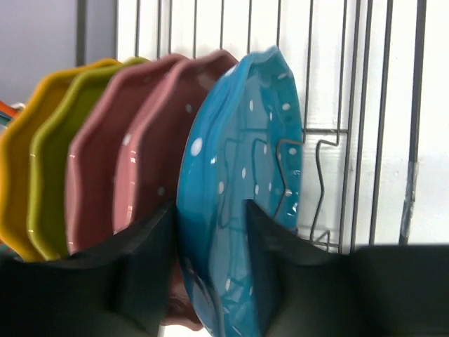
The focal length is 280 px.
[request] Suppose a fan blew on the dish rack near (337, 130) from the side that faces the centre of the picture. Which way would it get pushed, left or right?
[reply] right
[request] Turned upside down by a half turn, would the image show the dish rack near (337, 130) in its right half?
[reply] no
